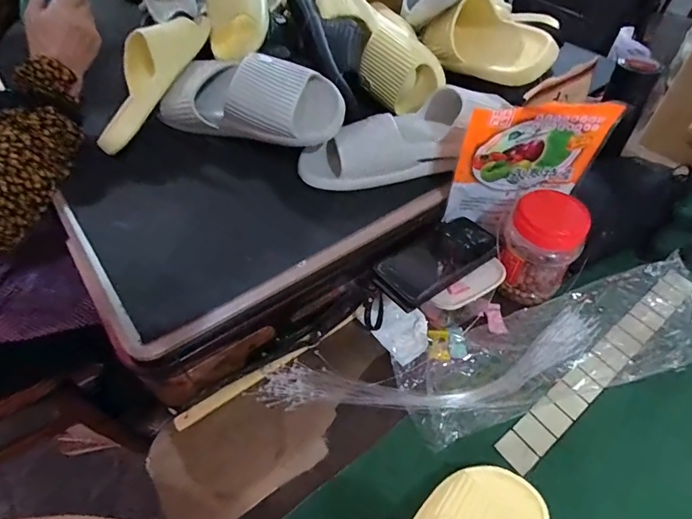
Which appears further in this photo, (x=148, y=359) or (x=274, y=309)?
(x=274, y=309)

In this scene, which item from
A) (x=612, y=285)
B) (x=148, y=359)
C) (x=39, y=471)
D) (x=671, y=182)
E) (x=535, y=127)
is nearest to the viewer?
(x=148, y=359)

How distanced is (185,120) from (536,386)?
1.837 feet

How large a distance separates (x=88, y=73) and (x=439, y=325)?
1.937 feet

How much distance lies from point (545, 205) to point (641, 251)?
263mm

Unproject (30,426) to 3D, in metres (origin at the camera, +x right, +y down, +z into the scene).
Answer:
(-0.592, 0.316, 0.852)

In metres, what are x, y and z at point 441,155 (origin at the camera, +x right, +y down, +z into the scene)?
(0.127, -0.137, 0.557)

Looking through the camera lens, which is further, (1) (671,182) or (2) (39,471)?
(2) (39,471)

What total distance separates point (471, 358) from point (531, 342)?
3.25 inches

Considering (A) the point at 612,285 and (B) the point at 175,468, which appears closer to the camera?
(B) the point at 175,468

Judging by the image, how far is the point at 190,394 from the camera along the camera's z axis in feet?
1.63

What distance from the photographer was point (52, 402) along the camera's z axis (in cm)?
84.4

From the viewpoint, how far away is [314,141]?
553 mm

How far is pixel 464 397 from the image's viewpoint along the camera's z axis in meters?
0.47

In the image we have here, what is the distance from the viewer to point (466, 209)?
1.885 feet

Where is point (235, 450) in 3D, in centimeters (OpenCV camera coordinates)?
(-11.7, 20.4, 46.6)

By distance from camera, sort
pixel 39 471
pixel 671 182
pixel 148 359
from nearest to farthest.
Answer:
pixel 148 359 < pixel 671 182 < pixel 39 471

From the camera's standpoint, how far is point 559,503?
16.44 inches

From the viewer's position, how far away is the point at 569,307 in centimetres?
54.1

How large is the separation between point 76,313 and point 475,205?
677mm

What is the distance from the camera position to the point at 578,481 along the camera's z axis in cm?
43.0

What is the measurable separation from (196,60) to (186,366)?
0.44 m

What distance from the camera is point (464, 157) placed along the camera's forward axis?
51.0 cm
